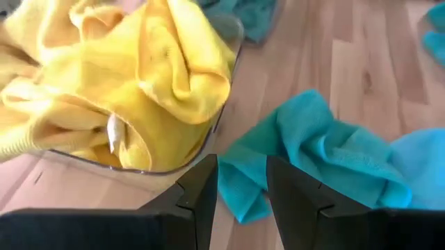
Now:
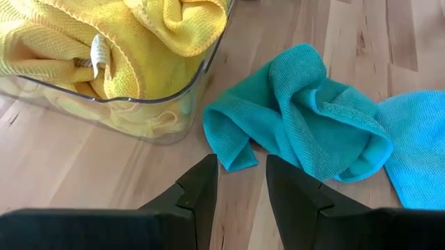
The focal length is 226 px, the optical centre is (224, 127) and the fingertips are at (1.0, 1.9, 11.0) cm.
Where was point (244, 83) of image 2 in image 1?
[253, 133]
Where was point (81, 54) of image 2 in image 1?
[100, 123]
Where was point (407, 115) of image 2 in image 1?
[423, 154]
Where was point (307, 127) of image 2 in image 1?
[319, 175]
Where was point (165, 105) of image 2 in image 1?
[175, 175]
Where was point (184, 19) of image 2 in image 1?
[192, 89]
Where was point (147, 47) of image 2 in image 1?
[159, 121]
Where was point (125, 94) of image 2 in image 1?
[138, 165]
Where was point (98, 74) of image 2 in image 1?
[114, 149]
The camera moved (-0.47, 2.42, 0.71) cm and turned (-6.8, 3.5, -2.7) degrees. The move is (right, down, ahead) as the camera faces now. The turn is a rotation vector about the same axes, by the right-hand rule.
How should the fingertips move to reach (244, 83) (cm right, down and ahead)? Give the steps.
Same point in image 1: (253, 133)
Lens distortion: small
With the camera's turn undone = (253, 133) rotated by (6.8, -3.5, 2.7) degrees = (239, 107)
Shift in y = 107 - 83 = 24 px
Pixels from centre = 107 - 127 = -20 px
Depth = (focal length × move down - pixels from centre × move ahead) / shift = (226 × 2.42 - (-20) × 0.71) / 24 = (546.92 - (-14.2)) / 24 = 561.12 / 24 = 23.4 cm
Right of the camera = (x - centre x) × depth / focal length = (244 - 224) × 23.4 / 226 = 2.1 cm
Down from the camera = (y - centre y) × depth / focal length = (83 - 127) × 23.4 / 226 = -4.6 cm
From the fingertips = (right, down, depth) - fingertips = (2.1, -4.6, 23.4) - (1.0, 1.9, 11.0) = (1.1, -6.5, 12.4) cm
If I closed now, would that point be between the fingertips? no
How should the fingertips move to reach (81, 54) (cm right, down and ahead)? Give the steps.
Same point in image 1: (100, 123)
Lens distortion: small
With the camera's turn undone = (100, 123) rotated by (6.8, -3.5, 2.7) degrees = (81, 89)
Shift in y = 89 - 54 = 35 px
Pixels from centre = 89 - 127 = -38 px
Depth = (focal length × move down - pixels from centre × move ahead) / shift = (226 × 2.42 - (-38) × 0.71) / 35 = (546.92 - (-26.98)) / 35 = 573.9 / 35 = 16.4 cm
Right of the camera ≈ -10.5 cm
Down from the camera ≈ -5.4 cm
From the fingertips = (right, down, depth) - fingertips = (-10.5, -5.4, 16.4) - (1.0, 1.9, 11.0) = (-11.5, -7.3, 5.4) cm
If I closed now, would that point be between the fingertips? no
